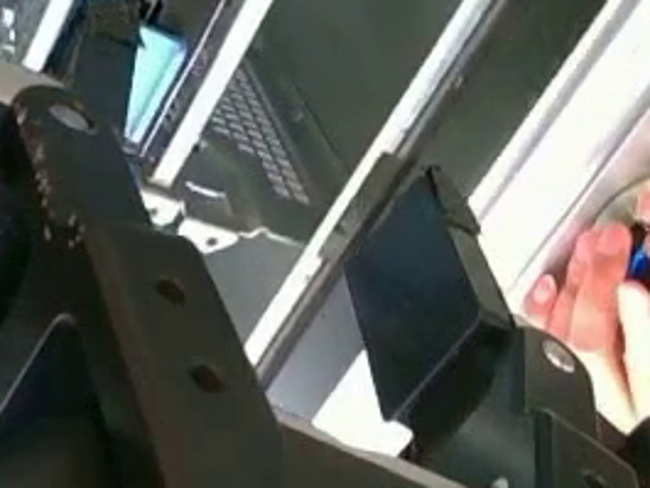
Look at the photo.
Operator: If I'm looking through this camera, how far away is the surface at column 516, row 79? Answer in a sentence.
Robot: The surface at column 516, row 79 is at a depth of 0.221 metres.
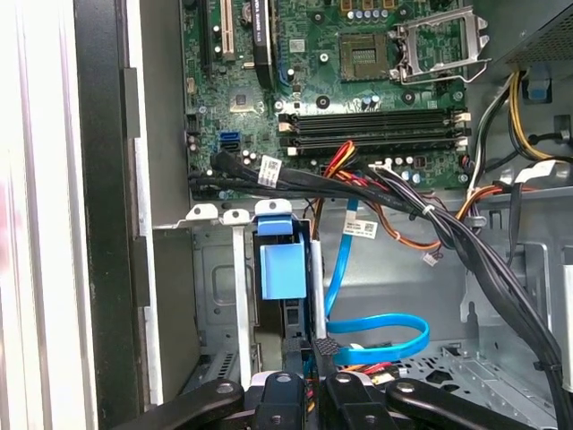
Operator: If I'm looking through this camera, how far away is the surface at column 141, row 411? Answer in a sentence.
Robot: The surface at column 141, row 411 is at a depth of 0.155 metres.
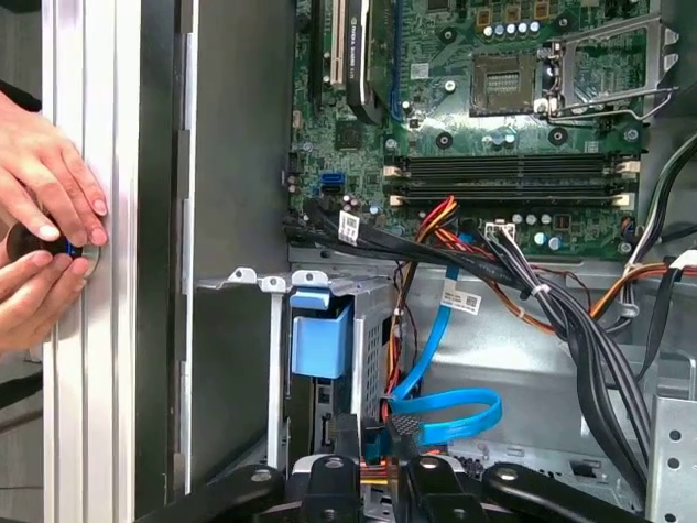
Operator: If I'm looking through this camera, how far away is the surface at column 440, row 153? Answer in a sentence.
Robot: The surface at column 440, row 153 is at a depth of 0.316 metres.
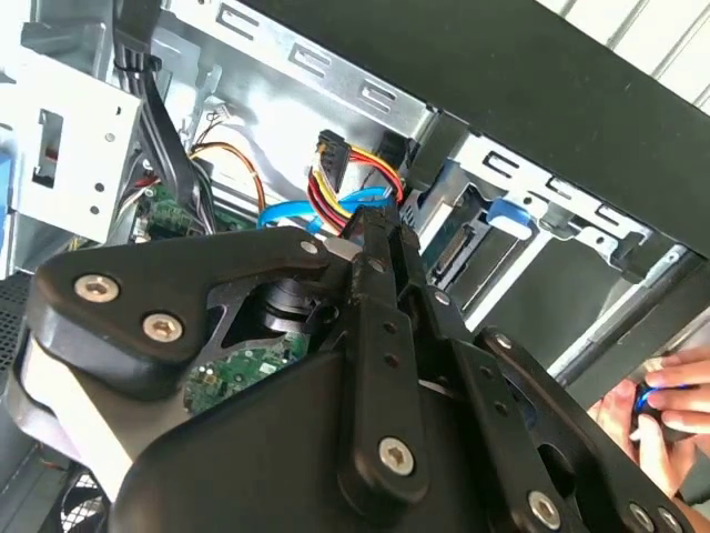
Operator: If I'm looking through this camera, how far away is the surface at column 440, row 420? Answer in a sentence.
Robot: The surface at column 440, row 420 is at a depth of 0.083 metres.
